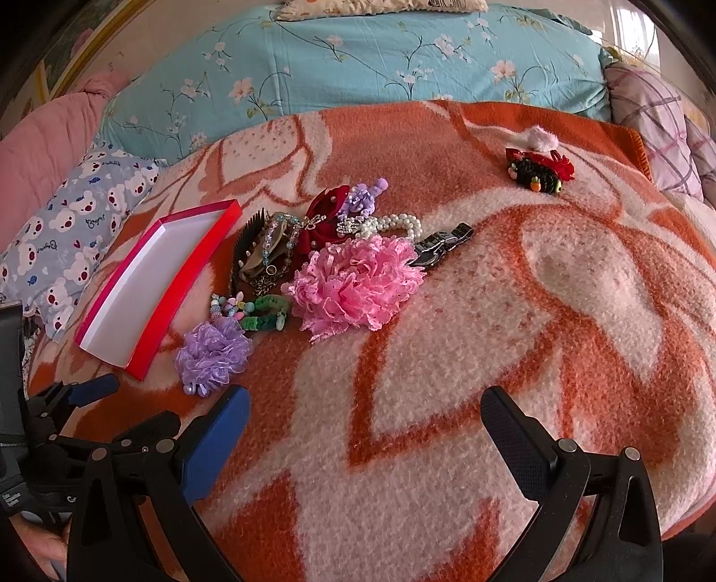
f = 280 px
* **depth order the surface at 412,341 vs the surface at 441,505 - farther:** surface at 412,341
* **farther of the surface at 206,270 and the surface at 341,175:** surface at 341,175
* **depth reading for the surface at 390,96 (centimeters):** 45.3
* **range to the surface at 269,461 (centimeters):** 13.9
